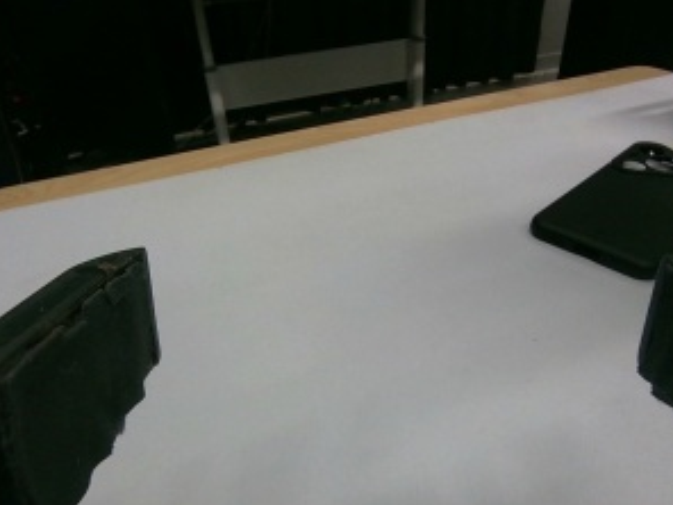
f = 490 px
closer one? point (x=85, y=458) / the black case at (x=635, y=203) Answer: Should be point (x=85, y=458).
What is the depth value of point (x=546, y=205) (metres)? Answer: Maybe 0.304 metres.
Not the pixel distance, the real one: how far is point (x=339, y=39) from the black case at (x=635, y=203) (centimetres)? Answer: About 175.4 centimetres apart.
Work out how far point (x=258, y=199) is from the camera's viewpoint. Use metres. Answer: Close to 0.353 metres.
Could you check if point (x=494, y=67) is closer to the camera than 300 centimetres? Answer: Yes.
